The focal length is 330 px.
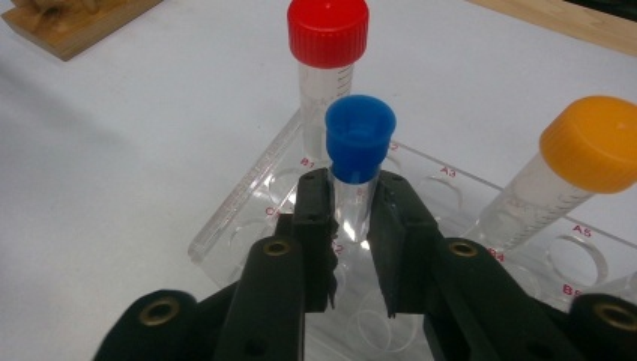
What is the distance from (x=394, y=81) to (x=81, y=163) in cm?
22.2

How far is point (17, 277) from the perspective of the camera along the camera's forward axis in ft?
0.556

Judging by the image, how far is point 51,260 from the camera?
0.571 feet

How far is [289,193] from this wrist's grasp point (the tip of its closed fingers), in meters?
0.020

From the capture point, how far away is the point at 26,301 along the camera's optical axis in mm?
163

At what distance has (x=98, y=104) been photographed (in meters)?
0.233

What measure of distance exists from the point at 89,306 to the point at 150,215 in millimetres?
53

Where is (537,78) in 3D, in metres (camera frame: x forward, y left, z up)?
(0.253, -0.171, 0.079)

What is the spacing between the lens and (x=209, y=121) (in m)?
0.227

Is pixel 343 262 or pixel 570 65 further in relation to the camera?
pixel 570 65

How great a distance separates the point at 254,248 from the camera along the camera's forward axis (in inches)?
2.76

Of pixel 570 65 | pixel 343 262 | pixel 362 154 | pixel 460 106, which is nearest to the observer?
pixel 362 154

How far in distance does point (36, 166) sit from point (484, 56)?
0.333 meters

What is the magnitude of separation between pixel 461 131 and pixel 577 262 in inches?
5.27

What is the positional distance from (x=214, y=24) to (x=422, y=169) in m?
0.243

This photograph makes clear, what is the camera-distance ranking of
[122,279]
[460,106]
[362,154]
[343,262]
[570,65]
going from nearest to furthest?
[362,154] → [343,262] → [122,279] → [460,106] → [570,65]

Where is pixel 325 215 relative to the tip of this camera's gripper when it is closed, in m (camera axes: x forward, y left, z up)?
(-0.037, 0.007, -0.002)

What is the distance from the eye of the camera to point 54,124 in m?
0.223

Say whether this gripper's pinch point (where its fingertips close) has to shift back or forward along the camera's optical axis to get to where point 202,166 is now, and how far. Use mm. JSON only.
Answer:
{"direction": "forward", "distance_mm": 95}

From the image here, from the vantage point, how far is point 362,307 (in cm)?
8.3

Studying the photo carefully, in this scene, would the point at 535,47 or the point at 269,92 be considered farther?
the point at 535,47

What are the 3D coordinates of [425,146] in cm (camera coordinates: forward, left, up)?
(21.8, -7.2, 2.2)

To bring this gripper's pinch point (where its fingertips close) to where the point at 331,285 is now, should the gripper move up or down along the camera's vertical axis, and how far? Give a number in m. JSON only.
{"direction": "down", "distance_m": 0.020}

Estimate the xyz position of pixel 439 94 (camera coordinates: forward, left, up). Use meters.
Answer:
(0.243, -0.091, 0.064)

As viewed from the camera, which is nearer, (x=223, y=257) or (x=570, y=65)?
(x=223, y=257)

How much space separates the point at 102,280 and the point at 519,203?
0.629ft

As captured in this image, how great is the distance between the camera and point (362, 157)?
0.063 m
